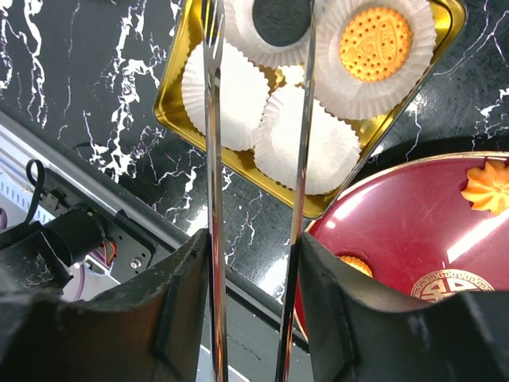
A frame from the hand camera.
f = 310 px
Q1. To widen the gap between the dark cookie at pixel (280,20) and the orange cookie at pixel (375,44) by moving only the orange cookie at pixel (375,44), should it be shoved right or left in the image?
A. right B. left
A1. A. right

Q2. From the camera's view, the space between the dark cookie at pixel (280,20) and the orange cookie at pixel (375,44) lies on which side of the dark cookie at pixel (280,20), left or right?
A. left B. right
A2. B. right

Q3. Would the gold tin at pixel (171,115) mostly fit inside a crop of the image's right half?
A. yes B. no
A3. B. no

